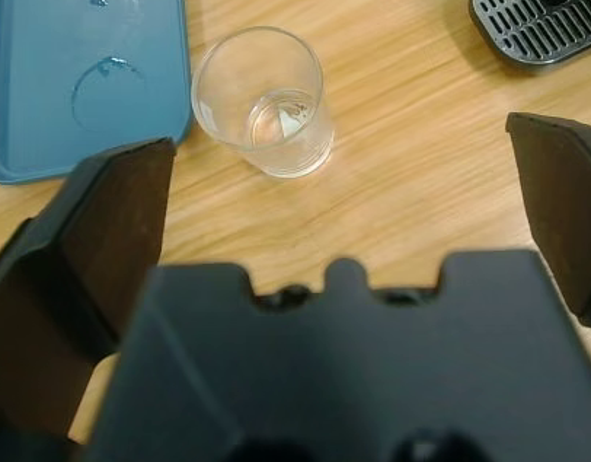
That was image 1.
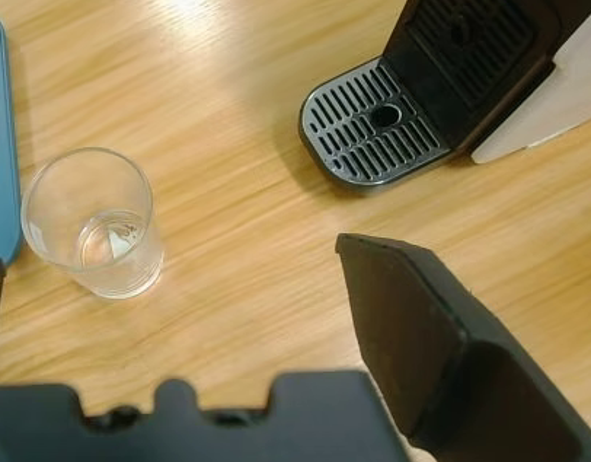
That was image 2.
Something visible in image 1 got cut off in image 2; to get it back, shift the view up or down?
Down.

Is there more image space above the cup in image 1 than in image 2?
No.

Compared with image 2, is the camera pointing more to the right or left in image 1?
Left.

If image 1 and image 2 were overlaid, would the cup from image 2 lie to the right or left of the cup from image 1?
Left.

